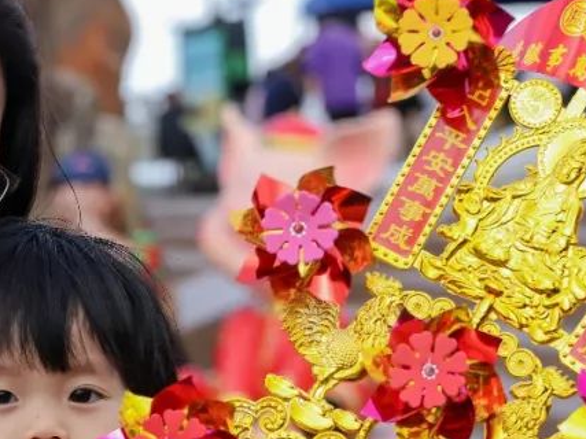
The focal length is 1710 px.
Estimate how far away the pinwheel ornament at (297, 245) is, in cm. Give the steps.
Edges: (326, 166), (326, 302)
Physical size: about 12.6 cm
Size in pixels = 302 - 166 = 136 px
Depth = focal length * physical size / size in pixels = 1710 * 12.6 / 136 = 158.4 cm
